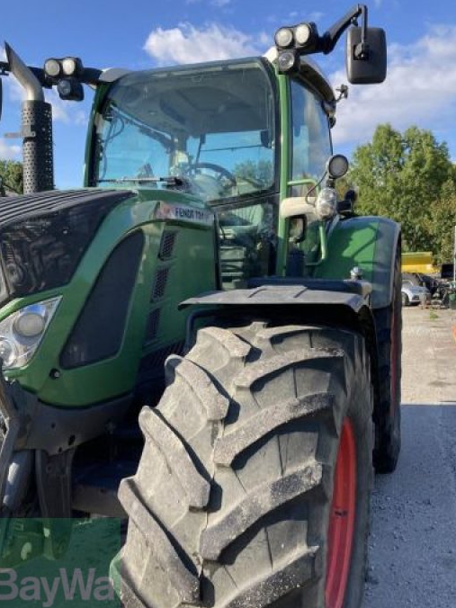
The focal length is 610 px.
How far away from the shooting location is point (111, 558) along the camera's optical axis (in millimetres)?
2927

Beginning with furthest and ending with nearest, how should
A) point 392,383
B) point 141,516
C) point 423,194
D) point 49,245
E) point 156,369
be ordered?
point 423,194
point 392,383
point 156,369
point 49,245
point 141,516

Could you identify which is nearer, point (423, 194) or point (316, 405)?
point (316, 405)

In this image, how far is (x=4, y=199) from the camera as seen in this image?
8.29 feet

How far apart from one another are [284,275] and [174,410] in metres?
1.72

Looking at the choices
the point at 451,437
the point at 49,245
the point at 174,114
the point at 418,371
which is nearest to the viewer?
the point at 49,245

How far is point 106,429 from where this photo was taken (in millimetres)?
2309

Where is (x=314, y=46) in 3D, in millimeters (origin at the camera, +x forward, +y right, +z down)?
(3130, 443, -1320)

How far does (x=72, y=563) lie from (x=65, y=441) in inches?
45.5

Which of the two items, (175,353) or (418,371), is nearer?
(175,353)

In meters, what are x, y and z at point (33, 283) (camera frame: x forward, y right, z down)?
(2.04, -0.65, -0.07)

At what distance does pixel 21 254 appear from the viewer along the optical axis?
6.73 feet

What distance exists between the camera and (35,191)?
3.26m

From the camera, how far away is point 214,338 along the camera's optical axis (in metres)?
1.98

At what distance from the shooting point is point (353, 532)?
2.30 metres

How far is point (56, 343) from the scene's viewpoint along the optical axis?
6.76 feet

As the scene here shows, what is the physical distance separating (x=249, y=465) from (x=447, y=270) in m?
16.0

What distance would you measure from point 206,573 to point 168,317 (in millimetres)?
1248

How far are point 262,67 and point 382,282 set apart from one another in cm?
143

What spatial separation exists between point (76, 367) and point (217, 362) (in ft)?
1.83

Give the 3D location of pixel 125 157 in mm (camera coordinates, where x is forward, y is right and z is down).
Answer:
(3540, -592, -845)

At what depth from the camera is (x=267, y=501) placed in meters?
1.53

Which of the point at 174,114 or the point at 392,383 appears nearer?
the point at 174,114
